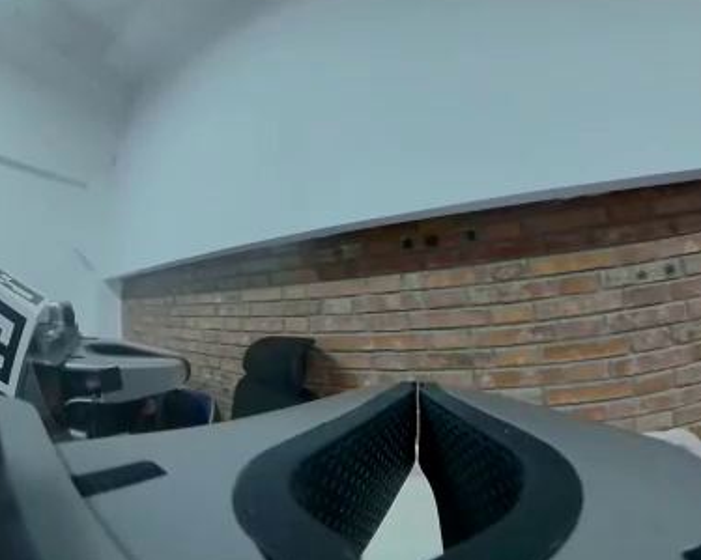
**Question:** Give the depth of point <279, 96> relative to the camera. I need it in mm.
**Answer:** Roughly 959 mm.

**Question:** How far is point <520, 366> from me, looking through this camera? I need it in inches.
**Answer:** Roughly 25.6 in.

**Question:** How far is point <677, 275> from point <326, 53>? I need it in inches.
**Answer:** Roughly 52.8 in.

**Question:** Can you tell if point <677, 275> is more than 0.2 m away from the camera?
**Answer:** Yes.

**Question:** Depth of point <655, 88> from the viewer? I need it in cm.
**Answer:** Roughly 33.0 cm.

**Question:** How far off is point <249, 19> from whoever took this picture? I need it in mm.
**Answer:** Roughly 1164 mm.

